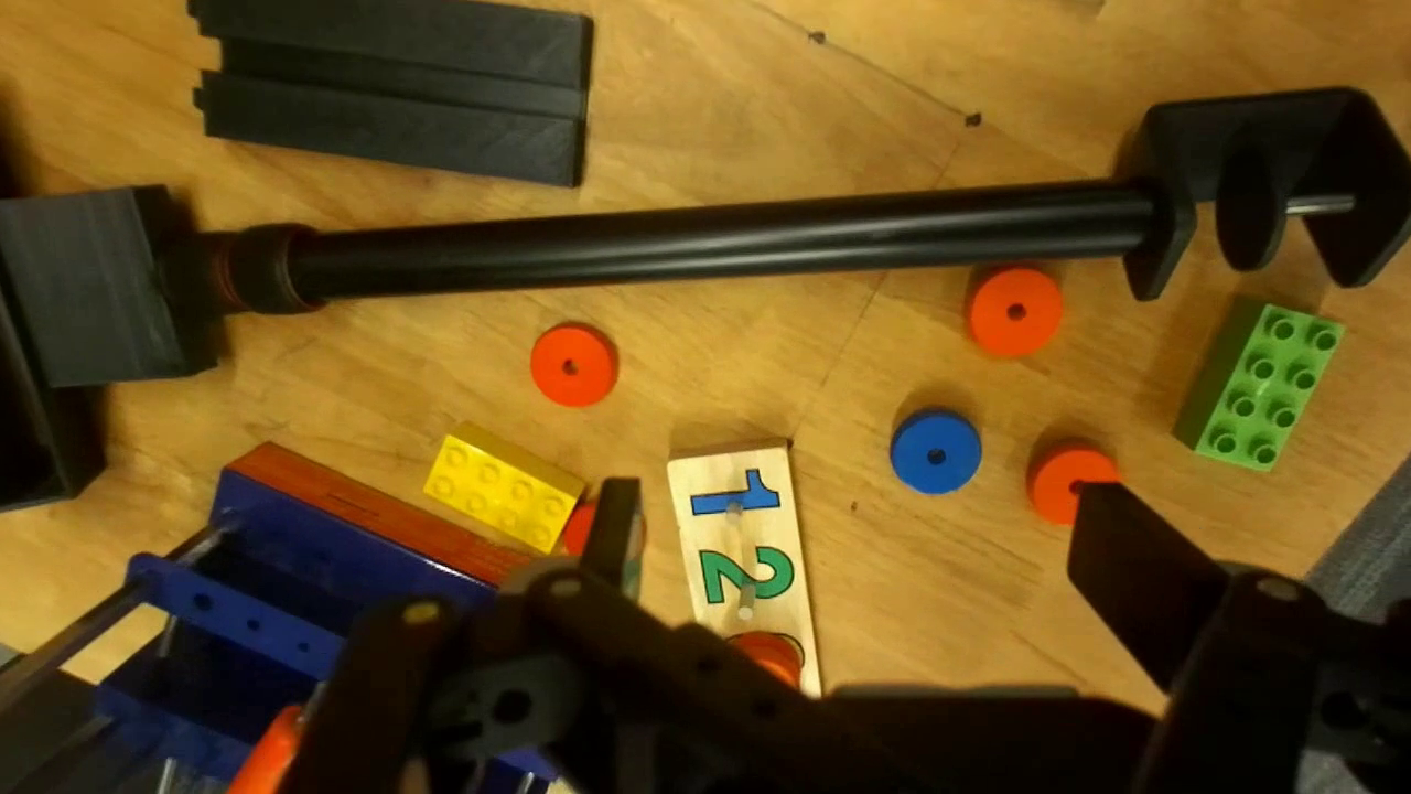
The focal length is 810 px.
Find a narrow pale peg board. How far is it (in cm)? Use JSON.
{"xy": [712, 475], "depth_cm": 35.5}
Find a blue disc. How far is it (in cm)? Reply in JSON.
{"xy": [938, 439], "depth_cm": 34.1}
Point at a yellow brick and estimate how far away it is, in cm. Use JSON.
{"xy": [492, 481], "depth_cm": 35.6}
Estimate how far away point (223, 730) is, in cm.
33.8
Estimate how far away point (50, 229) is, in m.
0.331
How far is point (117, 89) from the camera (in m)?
0.341
